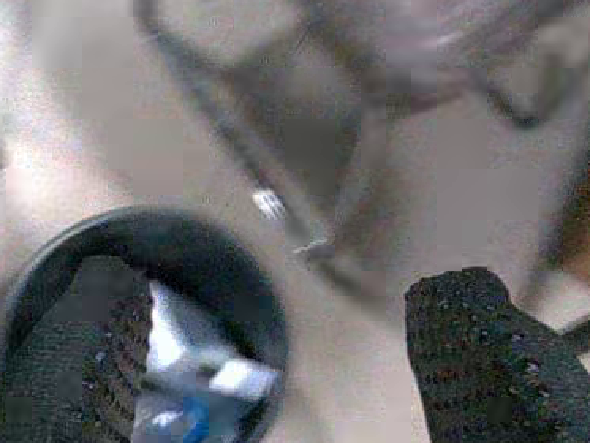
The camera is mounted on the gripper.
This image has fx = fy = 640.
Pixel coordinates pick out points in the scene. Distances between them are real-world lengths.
What distance separates point [105, 393] from point [367, 268]?
Approximately 75.3 cm
I'd like the distance from the camera to point [503, 334].
Approximately 7.9 cm
Please estimate how far point [0, 236] lies from point [43, 26].
Approximately 33.0 cm
Looking at this photo, what's the depth of point [43, 26]?
Approximately 90.7 cm
In this picture, how far from the camera is point [0, 236]?
Approximately 77.6 cm
Which one is more distant from the lens: point [544, 231] or point [32, 263]?
Point [544, 231]
Is point [367, 268] more remote from the camera than point [105, 393]?
Yes
what's the real distance point [544, 231] to point [32, 263]
Approximately 64.7 cm
